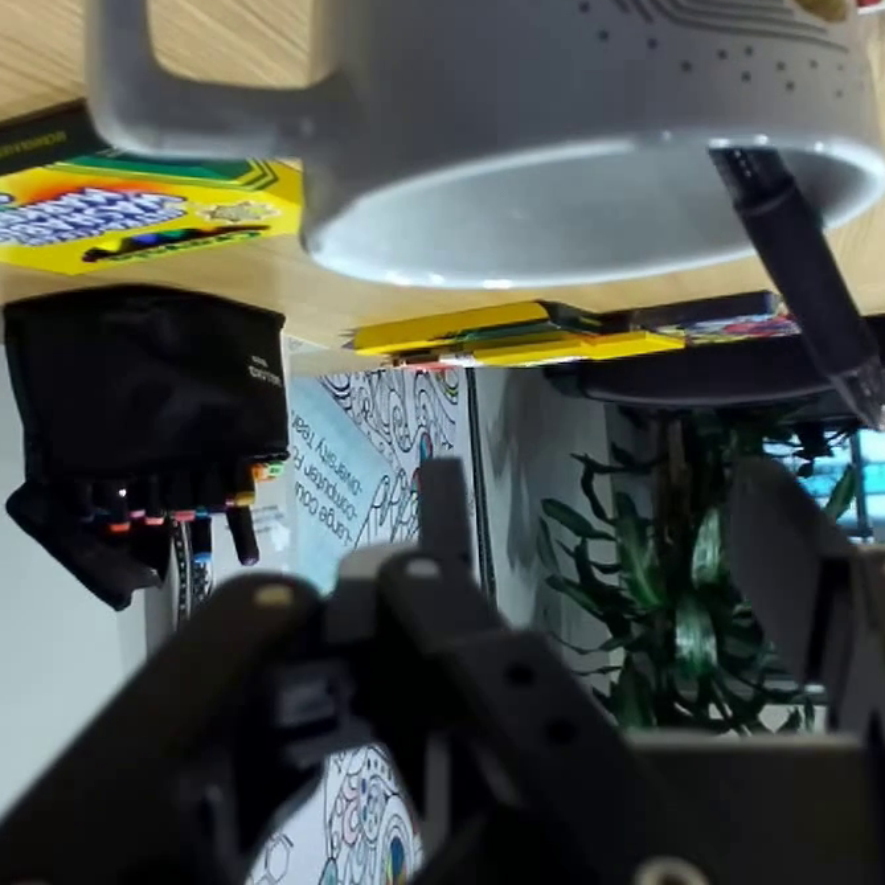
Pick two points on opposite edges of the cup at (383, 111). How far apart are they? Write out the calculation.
Actual span ≈ 10.9 cm
Edge pixels: (89, 111), (877, 111)
Apparent span = 877 - 89 = 788 px
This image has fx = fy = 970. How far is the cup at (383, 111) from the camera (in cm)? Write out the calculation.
Distance = focal length × actual span / apparent span = 970 × 10.9 / 788 = 13.4 cm
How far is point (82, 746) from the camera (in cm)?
9.2
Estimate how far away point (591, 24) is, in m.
0.122
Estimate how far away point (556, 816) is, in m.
0.075
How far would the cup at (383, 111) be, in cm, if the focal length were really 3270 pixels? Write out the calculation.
Distance = focal length × actual span / apparent span = 3270 × 10.9 / 788 = 45.2 cm
